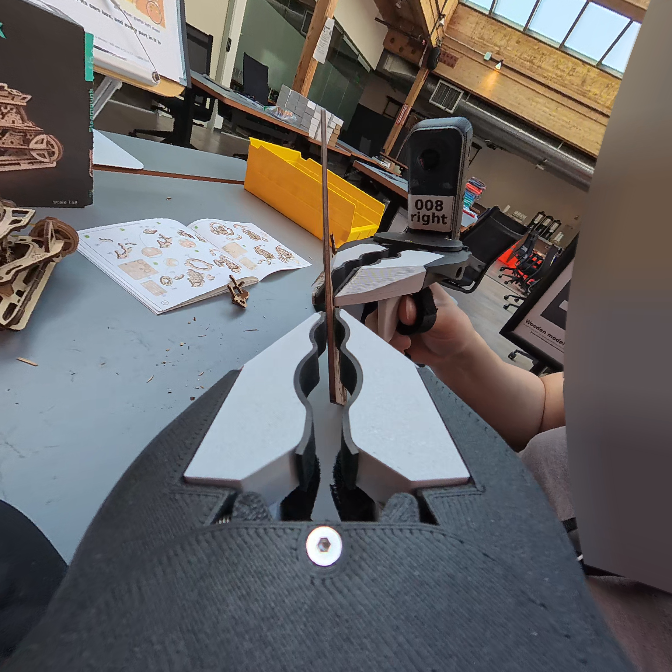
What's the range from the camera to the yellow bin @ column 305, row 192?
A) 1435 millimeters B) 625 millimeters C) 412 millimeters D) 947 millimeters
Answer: B) 625 millimeters
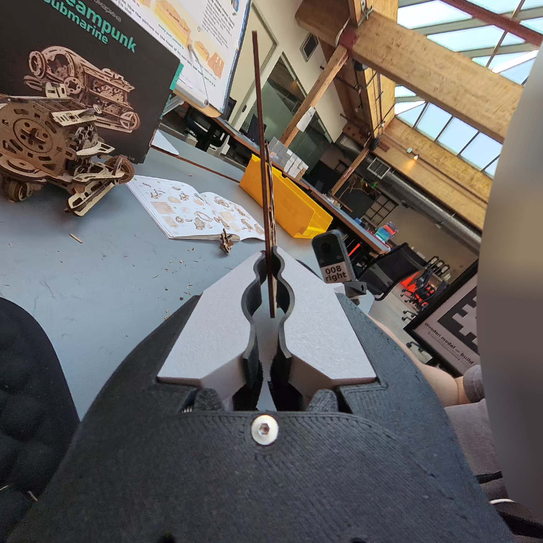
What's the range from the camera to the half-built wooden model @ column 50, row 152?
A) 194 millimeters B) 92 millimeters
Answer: A) 194 millimeters
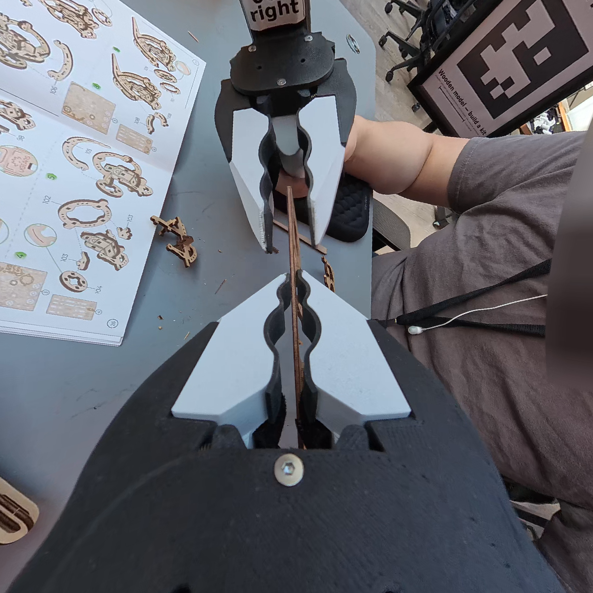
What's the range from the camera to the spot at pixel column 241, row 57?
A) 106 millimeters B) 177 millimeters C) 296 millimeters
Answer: B) 177 millimeters
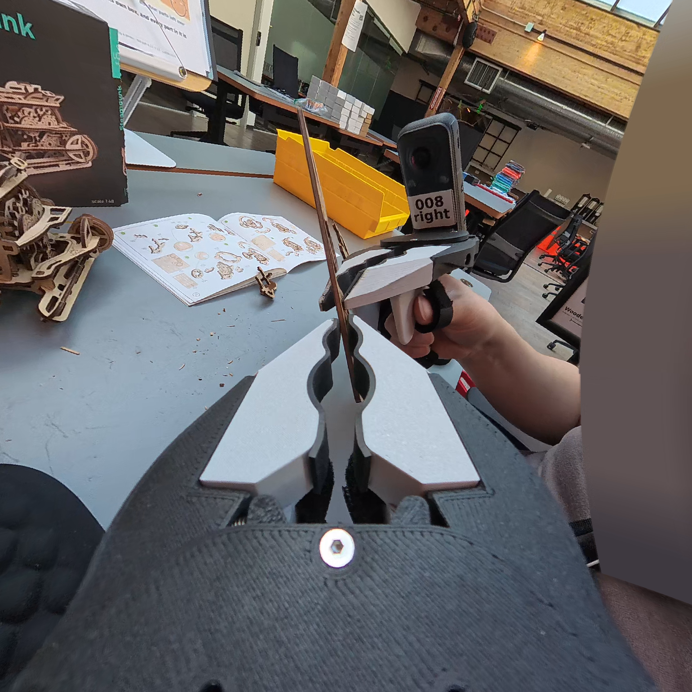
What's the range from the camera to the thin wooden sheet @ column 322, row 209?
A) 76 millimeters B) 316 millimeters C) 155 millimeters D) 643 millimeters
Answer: C) 155 millimeters
